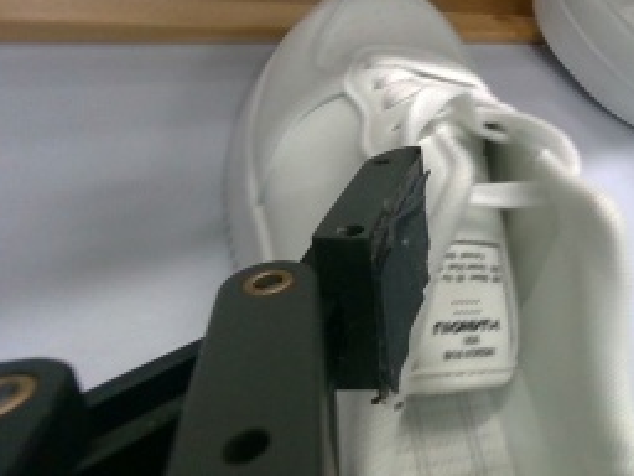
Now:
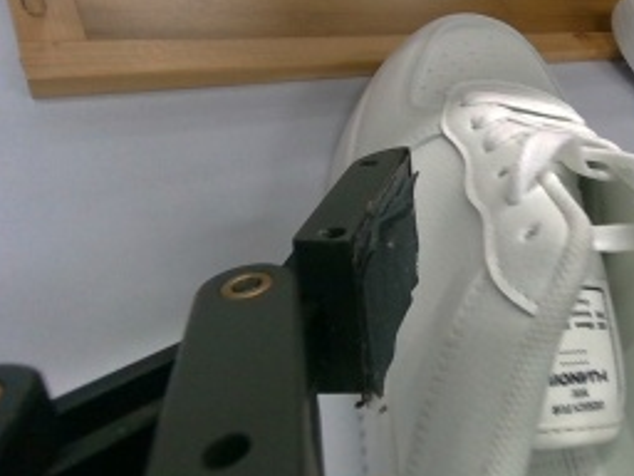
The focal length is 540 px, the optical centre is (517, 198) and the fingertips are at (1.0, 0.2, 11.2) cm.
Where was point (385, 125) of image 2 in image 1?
[288, 87]
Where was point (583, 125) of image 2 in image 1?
[485, 91]
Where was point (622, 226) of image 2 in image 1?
[515, 184]
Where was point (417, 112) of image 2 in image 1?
[321, 74]
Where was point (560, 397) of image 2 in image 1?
[452, 344]
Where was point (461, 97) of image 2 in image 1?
[366, 60]
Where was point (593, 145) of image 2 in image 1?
[488, 105]
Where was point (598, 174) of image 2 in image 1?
[496, 136]
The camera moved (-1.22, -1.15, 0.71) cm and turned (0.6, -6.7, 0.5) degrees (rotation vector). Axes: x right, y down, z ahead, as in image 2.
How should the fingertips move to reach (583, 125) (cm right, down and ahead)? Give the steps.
In image 1: (485, 91)
Lens distortion: small
With the camera's turn undone = (485, 91) rotated by (-0.6, 6.7, -0.5) degrees = (547, 97)
Disparity in x = 547 - 583 = -36 px
Pixels from centre = 547 - 517 = 30 px
Depth = (focal length * move right - pixels from centre * move ahead) / disparity = (540 * (-1.22) - 30 * 0.71) / (-36) = (-658.8 - 21.3) / (-36) = -680.1 / (-36) = 18.9 cm
Right of the camera = (x - centre x) * depth / focal length = (583 - 517) * 18.9 / 540 = 2.3 cm
Down from the camera = (y - centre y) * depth / focal length = (125 - 198) * 18.9 / 540 = -2.6 cm
From the fingertips = (right, down, depth) - fingertips = (2.3, -2.6, 18.9) - (1.0, 0.2, 11.2) = (1.3, -2.8, 7.7) cm
Would closing now pinch that exact spot? no
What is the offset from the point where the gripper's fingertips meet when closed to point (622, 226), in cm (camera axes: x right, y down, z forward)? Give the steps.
In image 1: (515, 184)
Lens distortion: small
With the camera's turn undone = (515, 184) rotated by (-0.6, 6.7, -0.5) degrees = (578, 189)
Disparity in x = 578 - 622 = -44 px
Pixels from centre = 578 - 517 = 61 px
Depth = (focal length * move right - pixels from centre * move ahead) / disparity = (540 * (-1.22) - 61 * 0.71) / (-44) = (-658.8 - 43.31) / (-44) = -702.11 / (-44) = 16.0 cm
Right of the camera = (x - centre x) * depth / focal length = (622 - 517) * 16.0 / 540 = 3.1 cm
Down from the camera = (y - centre y) * depth / focal length = (226 - 198) * 16.0 / 540 = 0.8 cm
From the fingertips = (right, down, depth) - fingertips = (3.1, 0.8, 16.0) - (1.0, 0.2, 11.2) = (2.1, 0.6, 4.8) cm
Would closing now pinch that exact spot? no
